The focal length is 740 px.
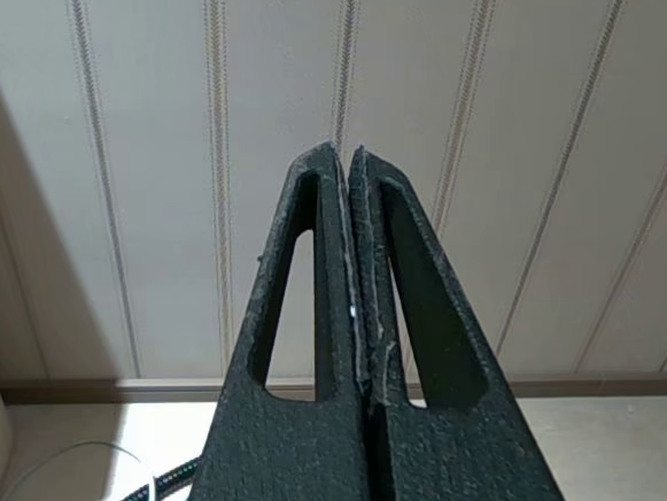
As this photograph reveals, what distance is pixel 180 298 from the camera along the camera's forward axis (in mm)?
698

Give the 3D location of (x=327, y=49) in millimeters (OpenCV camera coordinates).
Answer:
(-4, -139, 503)

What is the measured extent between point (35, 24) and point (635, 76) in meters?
0.42

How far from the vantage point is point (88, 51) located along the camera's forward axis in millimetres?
508

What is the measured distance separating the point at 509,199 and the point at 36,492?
21.02 inches

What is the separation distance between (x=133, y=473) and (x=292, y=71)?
1.477 ft

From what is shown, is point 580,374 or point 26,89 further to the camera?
point 580,374

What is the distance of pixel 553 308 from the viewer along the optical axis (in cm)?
68.7

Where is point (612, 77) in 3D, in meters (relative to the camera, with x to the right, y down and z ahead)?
(0.191, -0.120, 0.512)

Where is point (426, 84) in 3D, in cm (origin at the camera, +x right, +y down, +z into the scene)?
(6.5, -11.8, 52.1)

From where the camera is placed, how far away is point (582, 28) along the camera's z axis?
1.591ft

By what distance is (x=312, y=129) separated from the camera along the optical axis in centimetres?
55.2

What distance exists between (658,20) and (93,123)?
405 millimetres

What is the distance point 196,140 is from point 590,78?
28.9 cm

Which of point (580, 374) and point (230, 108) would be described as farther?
point (580, 374)

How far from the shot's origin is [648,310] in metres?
0.69

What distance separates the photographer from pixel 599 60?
503 millimetres

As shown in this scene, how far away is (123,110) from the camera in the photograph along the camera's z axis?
545mm

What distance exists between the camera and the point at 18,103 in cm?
54.1

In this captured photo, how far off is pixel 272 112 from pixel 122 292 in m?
0.26
